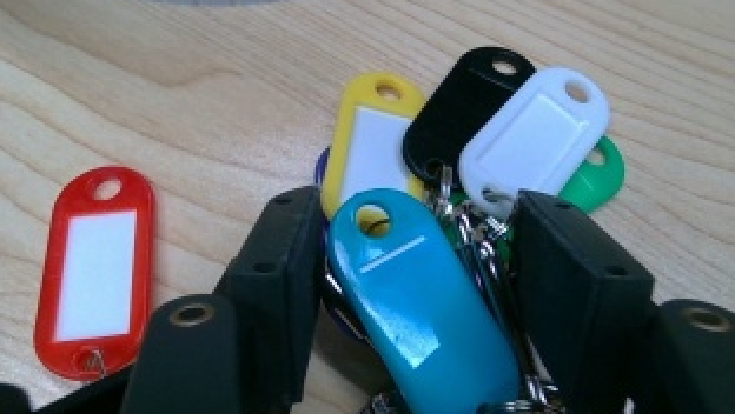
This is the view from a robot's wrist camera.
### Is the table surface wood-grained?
Yes, it has a wood grain.

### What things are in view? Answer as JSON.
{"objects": ["red key tag", "yellow key tag", "black key tag", "white key tag", "green key tag", "blue key tag", "metal rings", "black gripper", "table"]}

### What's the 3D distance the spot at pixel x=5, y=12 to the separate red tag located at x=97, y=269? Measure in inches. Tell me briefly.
Straight-line distance, the spot at pixel x=5, y=12 to the separate red tag located at x=97, y=269: 3 inches.

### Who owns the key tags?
The photo can't show who owns them.

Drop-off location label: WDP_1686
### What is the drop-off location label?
The drop-off location label is WDP_1686.

